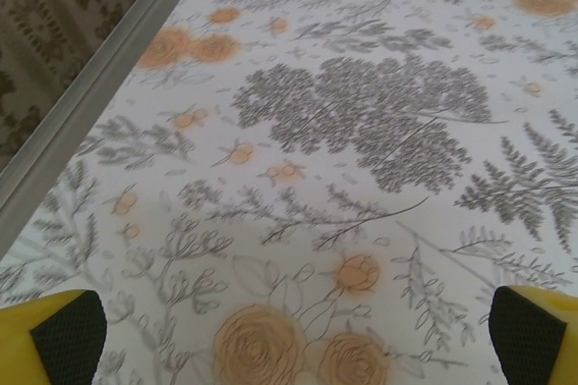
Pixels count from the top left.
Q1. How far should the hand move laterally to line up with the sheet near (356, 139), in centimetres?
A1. 3.7 centimetres to the right

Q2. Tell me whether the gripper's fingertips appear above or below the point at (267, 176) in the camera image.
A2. Below

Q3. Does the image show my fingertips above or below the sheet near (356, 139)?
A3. Below

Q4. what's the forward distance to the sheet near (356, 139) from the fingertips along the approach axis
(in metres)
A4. Approximately 0.144 metres

